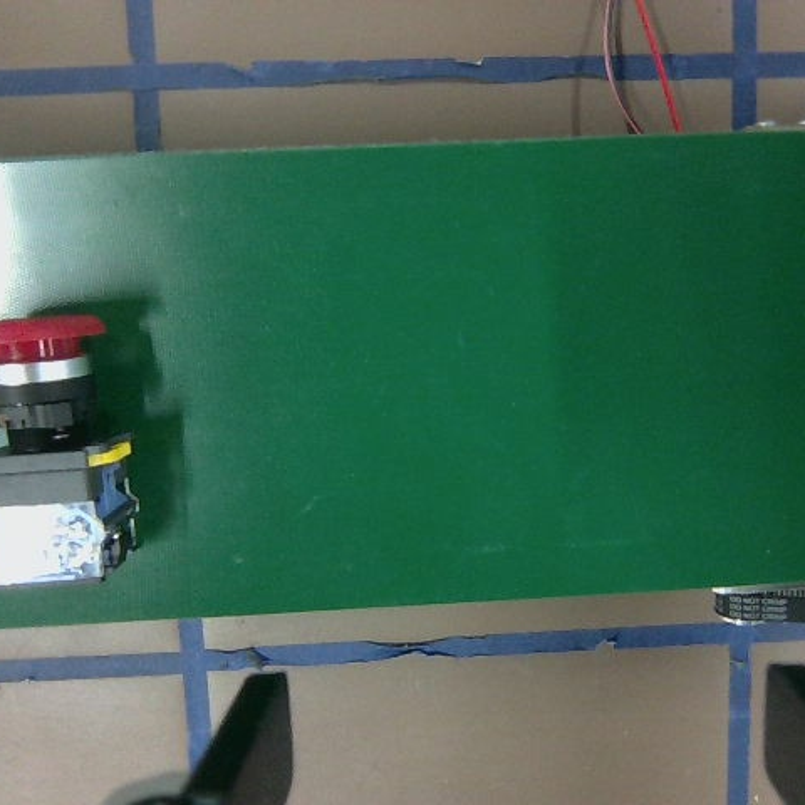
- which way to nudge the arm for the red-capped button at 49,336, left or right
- left
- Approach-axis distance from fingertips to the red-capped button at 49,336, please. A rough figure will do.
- 0.08 meters
